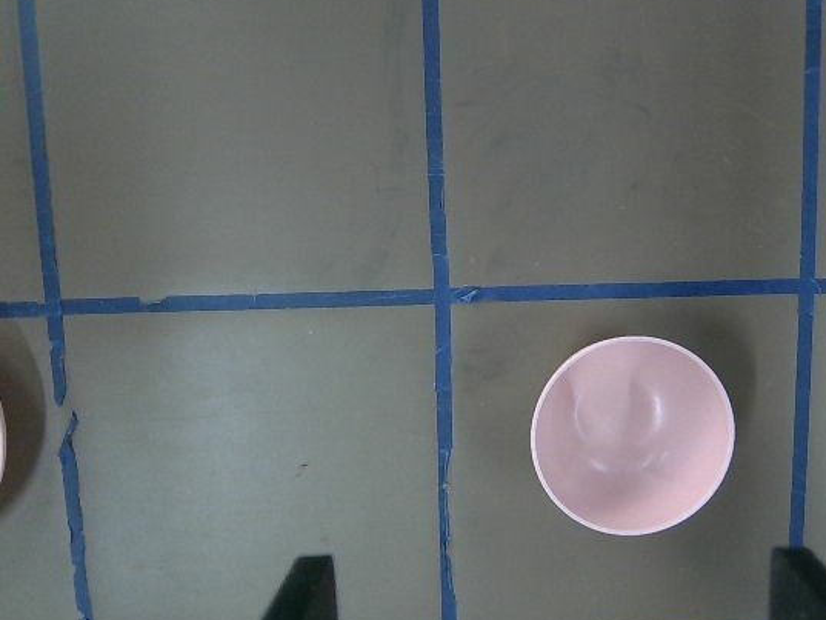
Query: Given the gripper's current pointing direction, how far ahead of the fingertips is the bowl near (631, 433)? Round it.
Result: 30 centimeters.
Query: Is the bowl near (631, 433) right of the gripper or left of it?
Result: Right.
